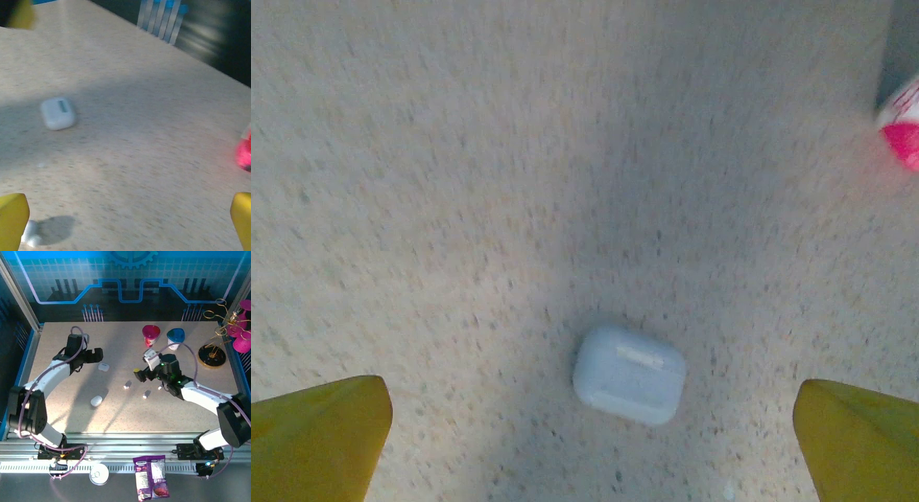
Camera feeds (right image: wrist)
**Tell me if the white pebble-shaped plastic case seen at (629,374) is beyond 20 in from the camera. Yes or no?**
no

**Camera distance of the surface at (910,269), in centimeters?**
It's 29.3 cm away.

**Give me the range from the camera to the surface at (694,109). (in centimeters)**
30.1 cm, roughly.

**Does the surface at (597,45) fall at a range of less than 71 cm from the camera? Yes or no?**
yes

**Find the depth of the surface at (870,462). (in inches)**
I'd estimate 2.7 in.

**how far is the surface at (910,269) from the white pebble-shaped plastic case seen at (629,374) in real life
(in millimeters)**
Looks like 235 mm.

